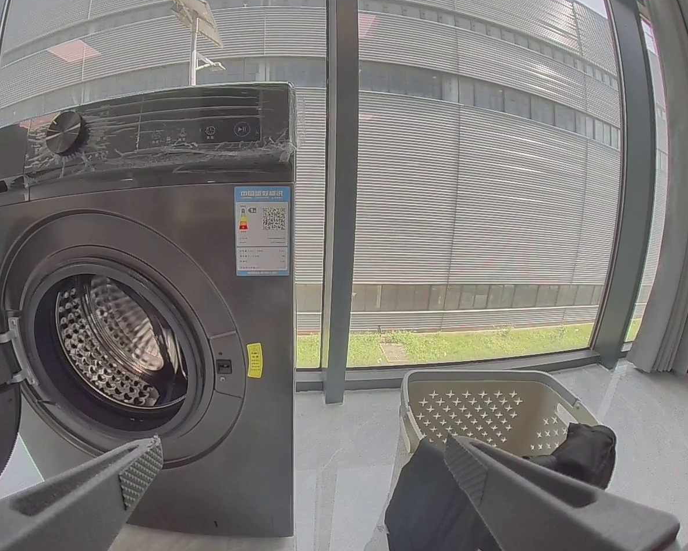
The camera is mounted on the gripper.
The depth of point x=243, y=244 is 0.36 meters.
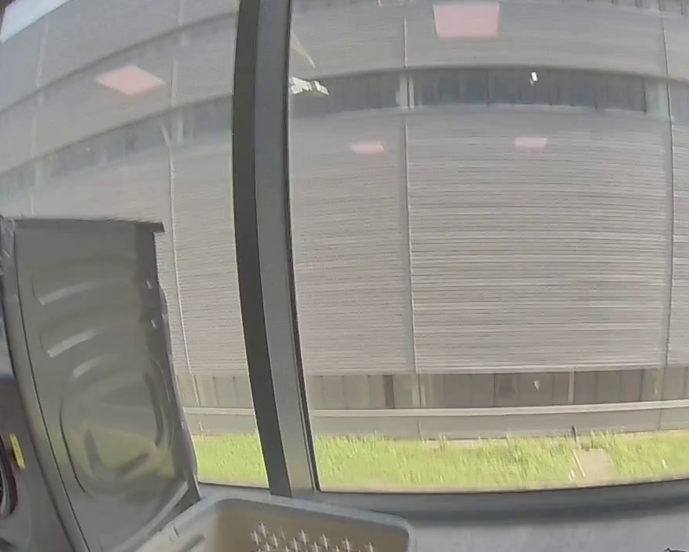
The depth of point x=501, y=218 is 0.98 meters.
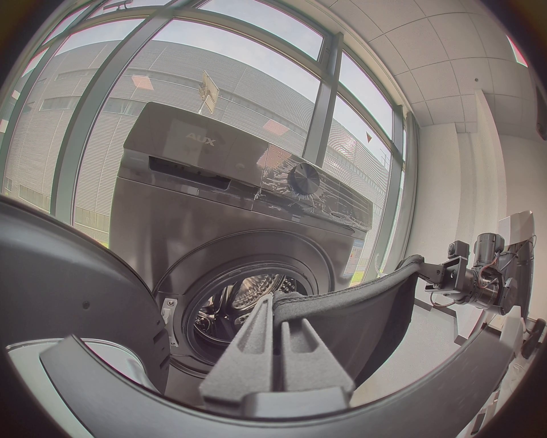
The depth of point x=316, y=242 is 0.32 meters.
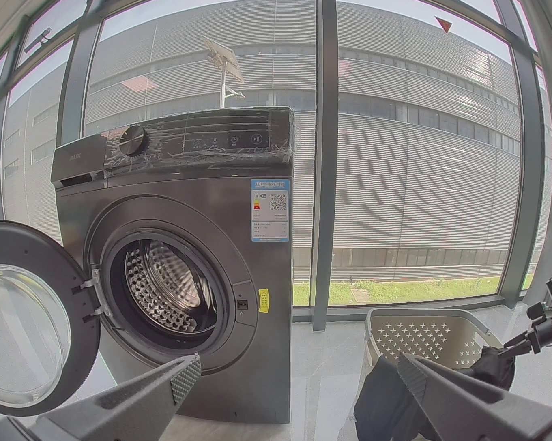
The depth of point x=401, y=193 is 0.98 meters.
